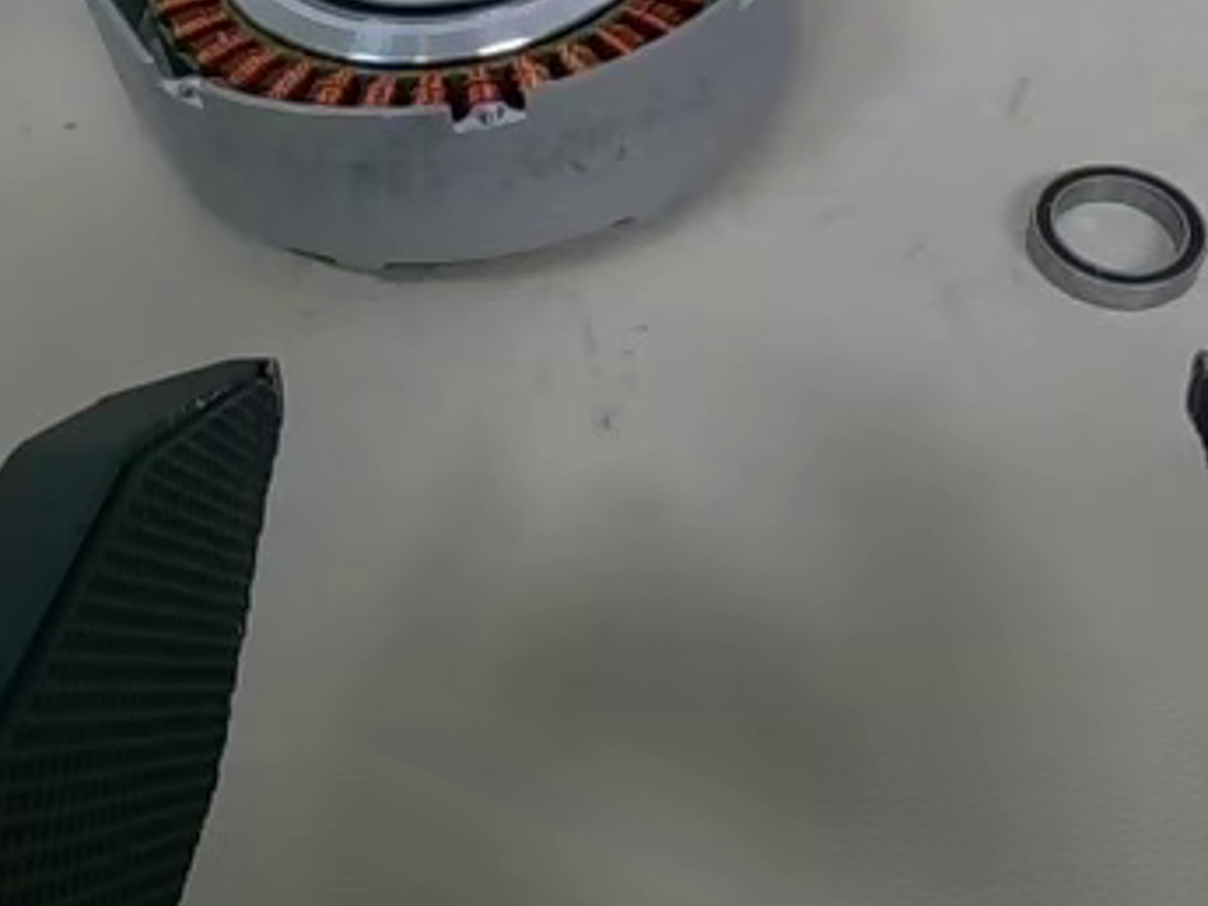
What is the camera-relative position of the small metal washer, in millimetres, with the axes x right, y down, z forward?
64, -8, 168
